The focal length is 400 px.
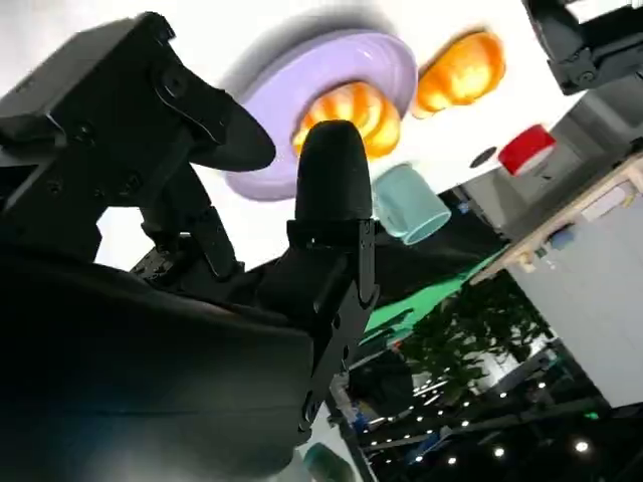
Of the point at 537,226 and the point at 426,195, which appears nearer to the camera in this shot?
the point at 426,195

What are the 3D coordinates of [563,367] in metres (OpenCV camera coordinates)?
(2.535, 1.287, 4.099)

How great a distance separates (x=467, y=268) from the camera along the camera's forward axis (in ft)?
3.65

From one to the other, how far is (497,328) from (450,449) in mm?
1983

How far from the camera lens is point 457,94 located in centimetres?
38.6

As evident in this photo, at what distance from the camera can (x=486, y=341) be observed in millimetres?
3359

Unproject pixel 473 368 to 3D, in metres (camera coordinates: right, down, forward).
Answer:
(1.298, 1.056, 3.355)

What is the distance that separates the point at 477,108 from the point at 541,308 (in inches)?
76.22

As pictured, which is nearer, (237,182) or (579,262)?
(237,182)

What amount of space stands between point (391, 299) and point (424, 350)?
2655 mm

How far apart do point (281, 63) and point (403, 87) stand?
0.14 meters

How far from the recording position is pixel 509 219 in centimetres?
179.9

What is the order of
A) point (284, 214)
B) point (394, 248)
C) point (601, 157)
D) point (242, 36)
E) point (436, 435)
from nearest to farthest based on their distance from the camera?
point (242, 36), point (284, 214), point (394, 248), point (601, 157), point (436, 435)

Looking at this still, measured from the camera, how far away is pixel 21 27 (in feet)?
0.63

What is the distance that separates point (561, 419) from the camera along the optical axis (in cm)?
378.0

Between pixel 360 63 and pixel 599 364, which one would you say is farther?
pixel 599 364

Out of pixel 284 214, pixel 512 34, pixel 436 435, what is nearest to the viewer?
pixel 512 34

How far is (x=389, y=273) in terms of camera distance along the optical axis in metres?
1.05

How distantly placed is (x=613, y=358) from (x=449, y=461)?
321.4cm

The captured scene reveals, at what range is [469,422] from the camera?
173.81 inches

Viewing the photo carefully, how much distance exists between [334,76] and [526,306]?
3.53 meters

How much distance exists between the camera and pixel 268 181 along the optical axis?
1.294 feet

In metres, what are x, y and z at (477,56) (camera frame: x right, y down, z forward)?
(0.146, -0.177, 0.365)
